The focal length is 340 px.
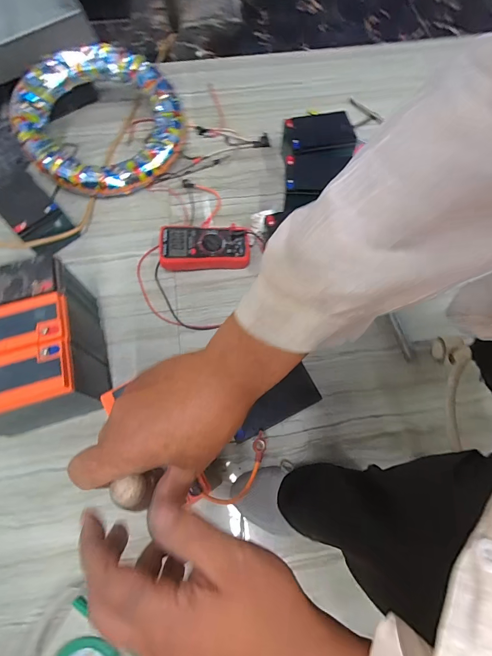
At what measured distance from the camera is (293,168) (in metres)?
0.73

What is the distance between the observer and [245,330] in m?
0.22

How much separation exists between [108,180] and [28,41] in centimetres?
39.1

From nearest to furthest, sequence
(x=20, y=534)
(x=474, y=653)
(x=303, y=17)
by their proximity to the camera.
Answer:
(x=474, y=653)
(x=20, y=534)
(x=303, y=17)

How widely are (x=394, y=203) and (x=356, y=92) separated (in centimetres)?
99.7

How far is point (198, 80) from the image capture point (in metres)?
0.99

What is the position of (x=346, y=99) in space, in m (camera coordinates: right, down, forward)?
(0.292, -0.663, 0.944)

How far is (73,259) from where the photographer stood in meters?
0.78

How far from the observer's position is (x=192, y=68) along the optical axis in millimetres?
1009

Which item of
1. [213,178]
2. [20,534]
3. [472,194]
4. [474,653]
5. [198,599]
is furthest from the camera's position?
[213,178]

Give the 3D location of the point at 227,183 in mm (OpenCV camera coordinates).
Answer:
(-47, -371, 850)

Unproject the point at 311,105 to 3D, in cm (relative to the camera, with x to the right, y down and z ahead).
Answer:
(19.1, -64.6, 94.5)

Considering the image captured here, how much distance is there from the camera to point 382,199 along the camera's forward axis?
186 millimetres

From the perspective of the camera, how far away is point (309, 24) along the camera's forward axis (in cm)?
110.6

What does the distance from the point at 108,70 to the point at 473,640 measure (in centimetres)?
115.4

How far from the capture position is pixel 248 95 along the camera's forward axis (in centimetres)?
97.6

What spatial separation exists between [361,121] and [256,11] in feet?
2.10

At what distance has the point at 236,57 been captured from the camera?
3.415 ft

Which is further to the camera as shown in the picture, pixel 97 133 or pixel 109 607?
pixel 97 133

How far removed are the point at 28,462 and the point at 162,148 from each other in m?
0.73

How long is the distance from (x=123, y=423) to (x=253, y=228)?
63.0 cm

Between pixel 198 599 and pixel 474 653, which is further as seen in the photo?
pixel 198 599

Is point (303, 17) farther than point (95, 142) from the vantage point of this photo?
Yes
